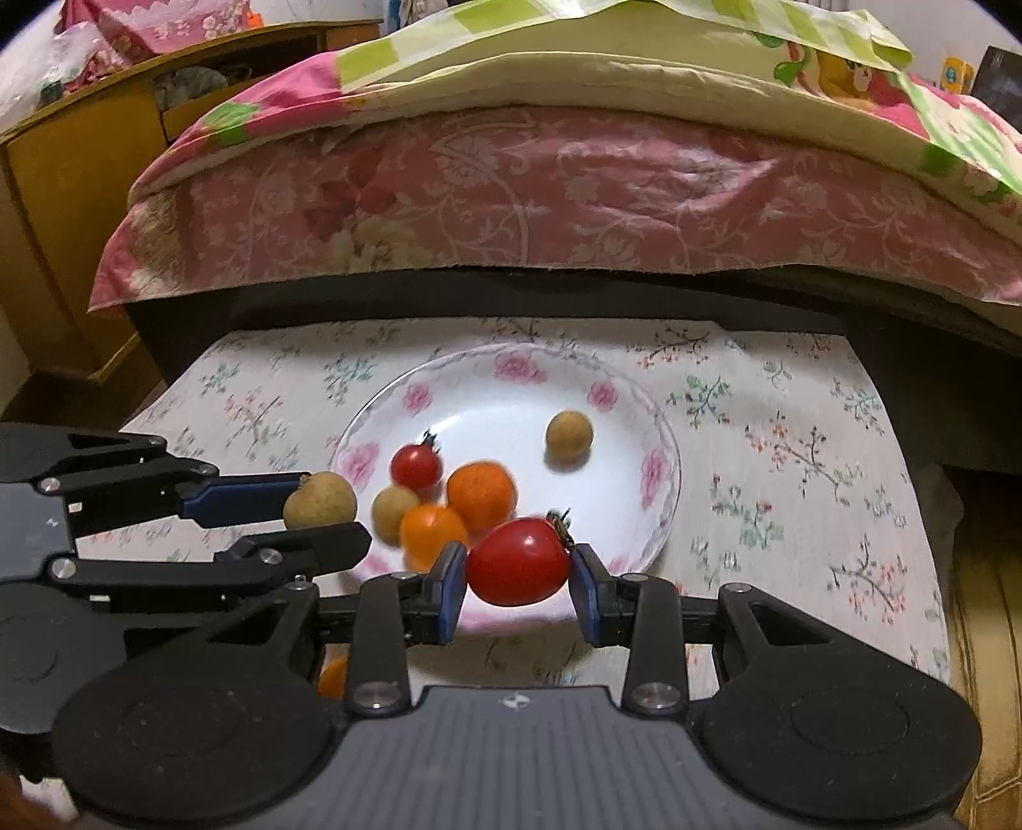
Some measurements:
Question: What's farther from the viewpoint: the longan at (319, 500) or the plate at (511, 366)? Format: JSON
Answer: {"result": "plate"}

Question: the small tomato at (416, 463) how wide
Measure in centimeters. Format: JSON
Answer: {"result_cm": 2.7}

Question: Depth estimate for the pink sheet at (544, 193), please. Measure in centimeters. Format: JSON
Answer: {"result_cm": 27.8}

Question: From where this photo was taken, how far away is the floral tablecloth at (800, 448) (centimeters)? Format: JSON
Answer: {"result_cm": 25.4}

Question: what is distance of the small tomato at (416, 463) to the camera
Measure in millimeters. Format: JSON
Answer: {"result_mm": 241}

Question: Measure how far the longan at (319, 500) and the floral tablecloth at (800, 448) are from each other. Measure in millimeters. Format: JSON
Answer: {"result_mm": 261}

